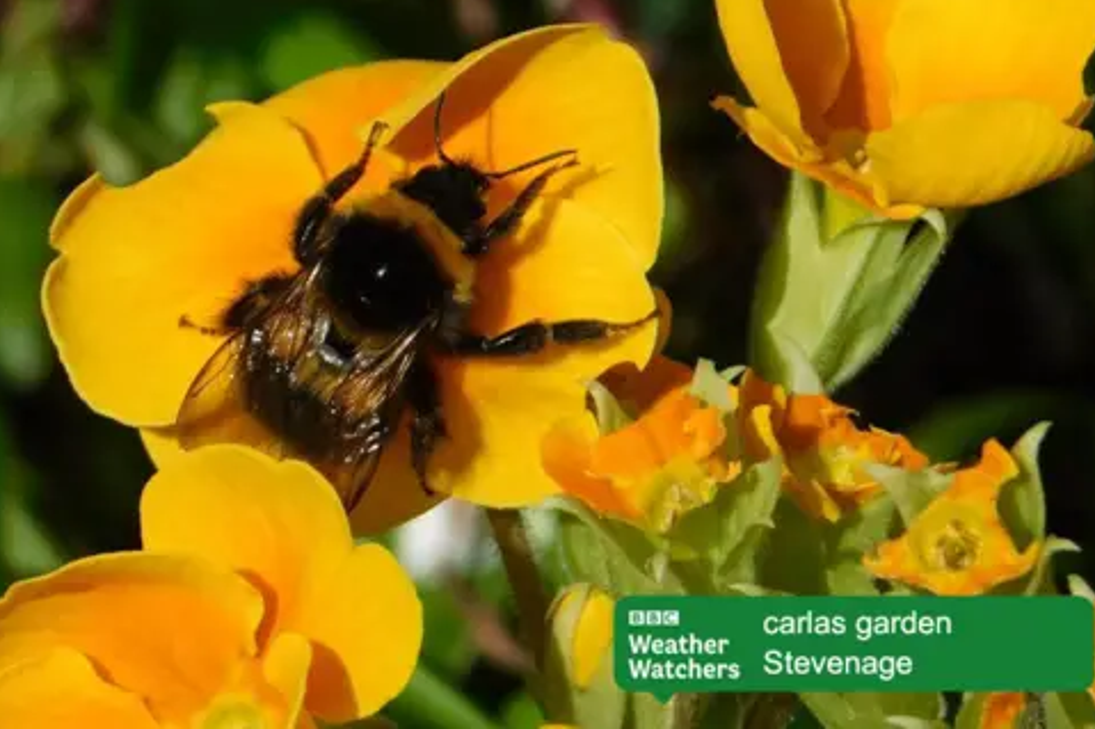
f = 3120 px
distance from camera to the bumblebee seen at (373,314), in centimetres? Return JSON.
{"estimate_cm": 16.3}

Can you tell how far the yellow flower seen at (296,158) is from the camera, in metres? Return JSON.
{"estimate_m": 0.163}

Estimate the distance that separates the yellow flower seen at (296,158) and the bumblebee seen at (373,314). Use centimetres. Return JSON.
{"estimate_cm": 0.9}

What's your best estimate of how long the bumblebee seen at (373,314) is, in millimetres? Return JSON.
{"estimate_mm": 25}

